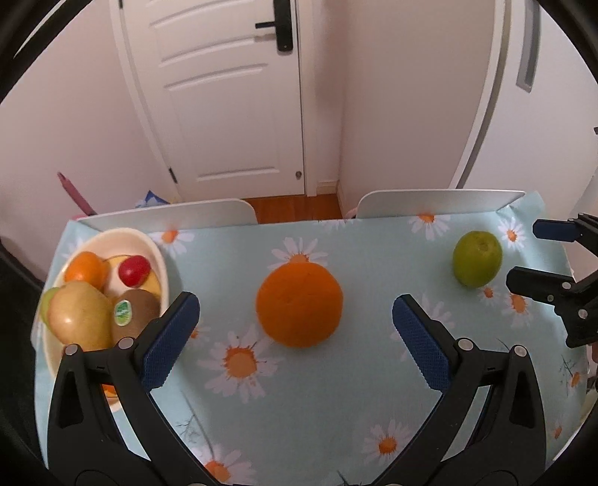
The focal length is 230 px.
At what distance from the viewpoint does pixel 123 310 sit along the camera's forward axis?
132 millimetres

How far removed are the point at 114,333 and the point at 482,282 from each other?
31.1 centimetres

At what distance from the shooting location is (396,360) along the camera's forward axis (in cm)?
14.5

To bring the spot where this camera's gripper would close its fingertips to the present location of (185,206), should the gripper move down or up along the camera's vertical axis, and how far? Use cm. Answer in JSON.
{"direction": "up", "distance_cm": 5.8}

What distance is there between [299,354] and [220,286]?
9.2 cm

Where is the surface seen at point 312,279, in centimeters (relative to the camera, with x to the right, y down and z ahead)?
(1.0, 3.2, 14.4)

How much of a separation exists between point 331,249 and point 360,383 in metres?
0.12

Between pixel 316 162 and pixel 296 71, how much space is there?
499 mm

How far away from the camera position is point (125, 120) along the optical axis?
29.92 inches

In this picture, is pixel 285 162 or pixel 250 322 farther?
pixel 285 162

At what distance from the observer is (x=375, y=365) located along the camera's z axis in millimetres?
144

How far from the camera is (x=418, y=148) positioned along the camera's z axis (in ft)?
1.26

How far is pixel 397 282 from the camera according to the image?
0.617ft

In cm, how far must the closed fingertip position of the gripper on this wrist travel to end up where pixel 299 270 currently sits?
2.1

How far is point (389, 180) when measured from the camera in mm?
564

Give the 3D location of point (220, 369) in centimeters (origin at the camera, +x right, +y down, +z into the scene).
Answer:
(-5.9, 10.9, 14.8)

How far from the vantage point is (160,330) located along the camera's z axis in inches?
2.79

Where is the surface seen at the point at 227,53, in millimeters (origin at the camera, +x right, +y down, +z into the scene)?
(-286, -723, 715)

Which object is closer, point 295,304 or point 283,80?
point 295,304

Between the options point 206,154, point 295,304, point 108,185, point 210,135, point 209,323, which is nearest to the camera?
point 295,304

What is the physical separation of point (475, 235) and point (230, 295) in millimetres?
226

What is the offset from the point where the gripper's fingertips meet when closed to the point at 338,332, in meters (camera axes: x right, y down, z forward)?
(0.032, 0.046, 0.035)

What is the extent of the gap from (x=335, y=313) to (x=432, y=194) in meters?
0.17

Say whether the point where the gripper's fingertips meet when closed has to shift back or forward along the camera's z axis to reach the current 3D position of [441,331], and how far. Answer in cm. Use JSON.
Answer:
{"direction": "back", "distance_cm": 5.9}

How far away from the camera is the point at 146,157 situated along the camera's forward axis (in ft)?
3.19

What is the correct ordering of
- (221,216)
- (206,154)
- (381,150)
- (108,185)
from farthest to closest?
(206,154) > (108,185) > (381,150) > (221,216)
